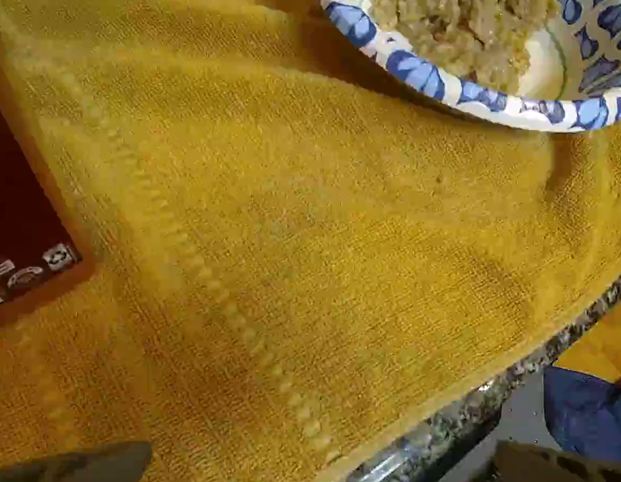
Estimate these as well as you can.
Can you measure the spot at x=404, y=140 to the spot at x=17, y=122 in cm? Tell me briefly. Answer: About 17.1 centimetres apart.
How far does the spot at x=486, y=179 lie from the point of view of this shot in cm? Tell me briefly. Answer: It's about 24.7 centimetres away.
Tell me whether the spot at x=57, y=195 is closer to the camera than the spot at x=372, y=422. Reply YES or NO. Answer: YES
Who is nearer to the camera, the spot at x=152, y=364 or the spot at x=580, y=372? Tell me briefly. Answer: Looks like the spot at x=152, y=364.
